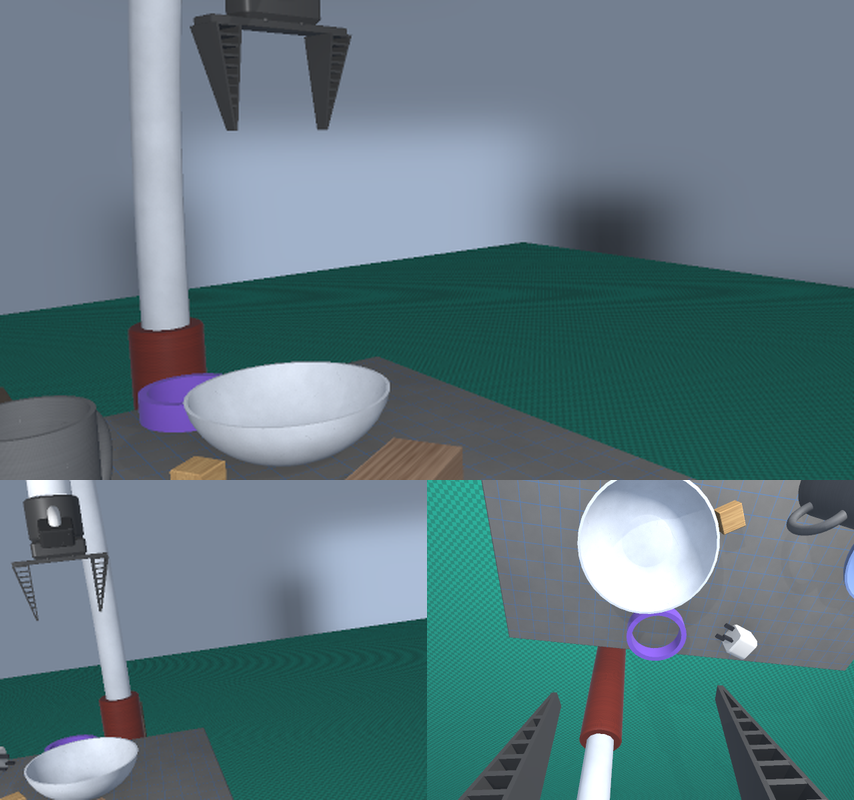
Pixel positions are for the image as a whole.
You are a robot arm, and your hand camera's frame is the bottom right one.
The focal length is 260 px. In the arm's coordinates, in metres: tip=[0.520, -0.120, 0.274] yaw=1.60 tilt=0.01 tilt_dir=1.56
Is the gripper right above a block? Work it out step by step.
Block: pixel (730, 517)
Going straight down, the gripper lands at: (635, 556)
Offset right in the image ≈ 0.112 m
Offset up in the image ≈ 0.045 m
Image right, in the arm's axes = (cos(yaw), sin(yaw)) = (cos(1.60), sin(1.60)) = (-0.029, 1.000)
Image up, in the arm's axes = (-sin(yaw), cos(yaw)) = (-1.000, -0.029)
Move = offset right × image right + offset up × image up = 0.112 × (-0.029, 1.000) + 0.045 × (-1.000, -0.029) = (-0.048, 0.111) m
Target = tip + move = (0.520, -0.120) + (-0.048, 0.111) = (0.472, -0.009) m
Distance to move = √((-0.048)² + 0.111²) = 0.121 m
Lined up (within 0.02 m)? 0.121 ≥ 0.02, so no
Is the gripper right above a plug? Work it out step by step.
Plug: pixel (738, 641)
Going straight down, the gripper lands at: (635, 556)
Offset right in the image ≈ 0.145 m
Offset up in the image ≈ -0.123 m
Image right, in the arm's axes = (cos(yaw), sin(yaw)) = (cos(1.60), sin(1.60)) = (-0.029, 1.000)
Image up, in the arm's axes = (-sin(yaw), cos(yaw)) = (-1.000, -0.029)
Move = offset right × image right + offset up × image up = 0.145 × (-0.029, 1.000) + (-0.123) × (-1.000, -0.029) = (0.119, 0.149) m
Target = tip + move = (0.520, -0.120) + (0.119, 0.149) = (0.639, 0.029) m
Distance to move = √(0.119² + 0.149²) = 0.191 m
Lined up (within 0.02 m)? 0.191 ≥ 0.02, so no
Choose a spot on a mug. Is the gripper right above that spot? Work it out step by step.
Mug: pixel (823, 506)
Going straight down, the gripper lands at: (635, 556)
Offset right in the image ≈ 0.201 m
Offset up in the image ≈ 0.055 m
Image right, in the arm's axes = (cos(yaw), sin(yaw)) = (cos(1.60), sin(1.60)) = (-0.029, 1.000)
Image up, in the arm's axes = (-sin(yaw), cos(yaw)) = (-1.000, -0.029)
Move = offset right × image right + offset up × image up = 0.201 × (-0.029, 1.000) + 0.055 × (-1.000, -0.029) = (-0.061, 0.199) m
Target = tip + move = (0.520, -0.120) + (-0.061, 0.199) = (0.459, 0.079) m
Distance to move = √((-0.061)² + 0.199²) = 0.208 m
Lined up (within 0.02 m)? 0.208 ≥ 0.02, so no
